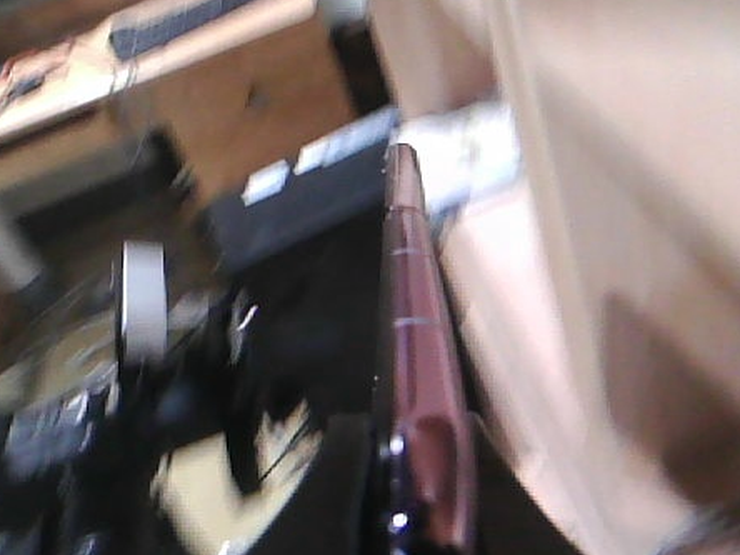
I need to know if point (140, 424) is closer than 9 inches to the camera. no
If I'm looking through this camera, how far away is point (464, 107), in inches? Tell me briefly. The distance from the camera to point (464, 107) is 41 inches.
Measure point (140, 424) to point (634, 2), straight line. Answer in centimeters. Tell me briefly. distance from point (140, 424) to point (634, 2) is roughly 35 centimeters
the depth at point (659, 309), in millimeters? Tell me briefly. From the viewpoint of this photo, point (659, 309) is 499 millimeters away.
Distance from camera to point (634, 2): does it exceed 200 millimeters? yes
